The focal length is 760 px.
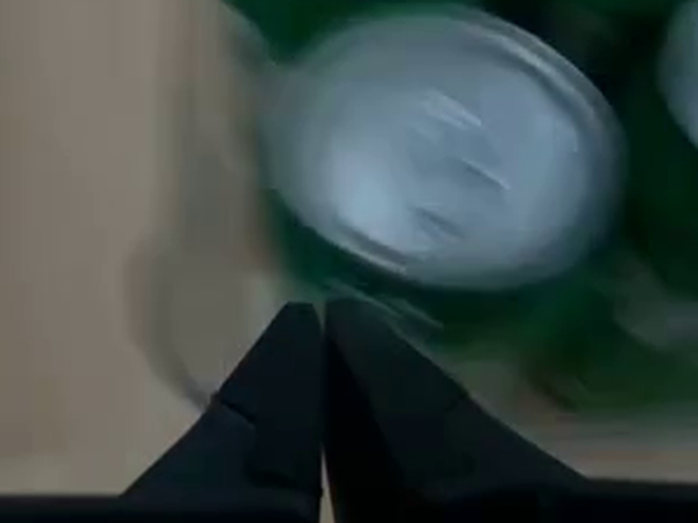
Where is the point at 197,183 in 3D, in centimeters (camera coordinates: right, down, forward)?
(-5.6, -2.9, 27.3)

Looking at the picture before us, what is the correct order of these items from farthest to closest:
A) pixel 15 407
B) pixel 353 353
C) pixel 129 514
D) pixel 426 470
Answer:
pixel 15 407, pixel 353 353, pixel 426 470, pixel 129 514

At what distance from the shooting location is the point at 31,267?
0.258 m

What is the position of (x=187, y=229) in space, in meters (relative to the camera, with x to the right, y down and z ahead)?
(-0.058, -0.011, 0.265)

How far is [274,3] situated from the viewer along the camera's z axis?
15.8cm

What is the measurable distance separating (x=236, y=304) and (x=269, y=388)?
0.180 meters

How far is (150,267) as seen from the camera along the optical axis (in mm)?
259

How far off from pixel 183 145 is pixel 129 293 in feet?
0.201

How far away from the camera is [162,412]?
239mm

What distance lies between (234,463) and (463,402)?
25 mm

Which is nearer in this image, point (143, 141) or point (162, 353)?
point (162, 353)

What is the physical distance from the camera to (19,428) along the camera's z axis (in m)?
0.236

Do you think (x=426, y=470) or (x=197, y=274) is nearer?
(x=426, y=470)

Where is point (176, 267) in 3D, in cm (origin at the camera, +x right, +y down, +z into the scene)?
(-6.0, 0.2, 25.9)

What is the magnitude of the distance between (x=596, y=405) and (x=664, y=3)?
0.119m

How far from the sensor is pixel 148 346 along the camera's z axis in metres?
0.247

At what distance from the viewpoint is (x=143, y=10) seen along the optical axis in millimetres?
309

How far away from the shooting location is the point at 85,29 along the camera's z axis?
0.304 meters

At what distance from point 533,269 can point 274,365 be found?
0.065 meters

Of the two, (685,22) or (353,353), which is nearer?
(353,353)

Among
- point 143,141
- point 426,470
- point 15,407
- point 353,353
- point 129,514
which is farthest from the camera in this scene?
point 143,141

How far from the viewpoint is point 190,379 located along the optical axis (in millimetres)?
243
